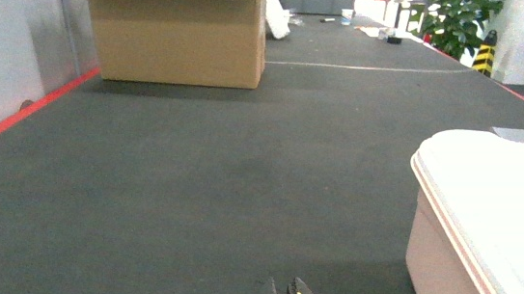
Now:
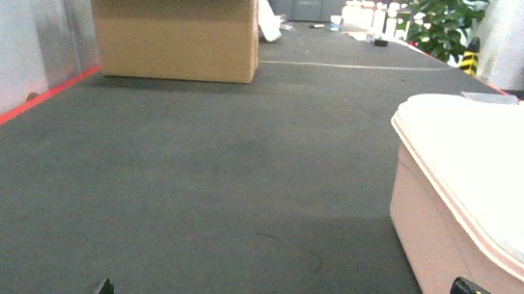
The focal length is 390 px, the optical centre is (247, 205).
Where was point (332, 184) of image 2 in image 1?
[341, 216]
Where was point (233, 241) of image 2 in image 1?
[229, 292]
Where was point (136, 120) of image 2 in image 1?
[133, 134]
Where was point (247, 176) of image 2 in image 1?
[248, 206]
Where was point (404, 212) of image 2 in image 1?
[423, 267]
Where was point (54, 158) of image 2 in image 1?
[42, 181]
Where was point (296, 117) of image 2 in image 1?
[304, 130]
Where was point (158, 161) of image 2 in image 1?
[153, 185]
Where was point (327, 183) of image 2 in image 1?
[336, 215]
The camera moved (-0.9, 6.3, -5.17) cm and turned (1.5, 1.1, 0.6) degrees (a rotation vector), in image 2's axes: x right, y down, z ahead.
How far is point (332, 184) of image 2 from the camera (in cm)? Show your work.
In image 1: (341, 216)
Lens distortion: small
Without the rotation = (341, 216) rotated by (-1.5, -1.1, -0.6) degrees = (333, 225)
Disparity in y = 225 − 184 = 41 px
Pixels from centre = 225 − 205 = 20 px
Depth = (focal length × move down − pixels from centre × move ahead) / disparity = (390 × 6.3 − 20 × (-5.17)) / 41 = (2457 − (-103.4)) / 41 = 2560.4 / 41 = 62.4 cm
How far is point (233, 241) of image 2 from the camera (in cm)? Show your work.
In image 1: (229, 292)
Lens distortion: small
Without the rotation = (229, 292) rotated by (-1.5, -1.1, -0.6) degrees = (222, 303)
Disparity in y = 303 − 241 = 62 px
Pixels from centre = 303 − 205 = 98 px
Depth = (focal length × move down − pixels from centre × move ahead) / disparity = (390 × 6.3 − 98 × (-5.17)) / 62 = (2457 − (-506.66)) / 62 = 2963.66 / 62 = 47.8 cm
